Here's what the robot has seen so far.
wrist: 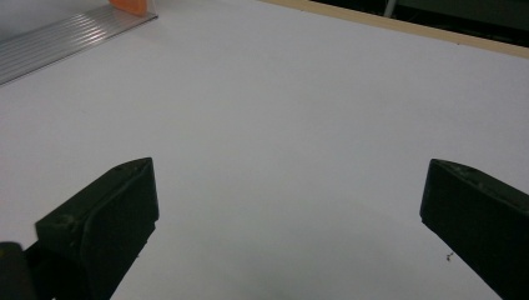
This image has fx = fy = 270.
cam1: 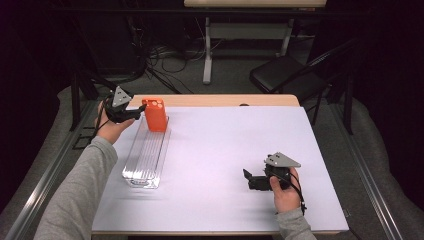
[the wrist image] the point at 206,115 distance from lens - 23.7 cm
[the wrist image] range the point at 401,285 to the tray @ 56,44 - 41.1 cm
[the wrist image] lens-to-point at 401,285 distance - 14.6 cm
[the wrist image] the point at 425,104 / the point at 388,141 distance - 6.8 cm
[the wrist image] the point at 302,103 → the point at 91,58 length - 23.9 cm
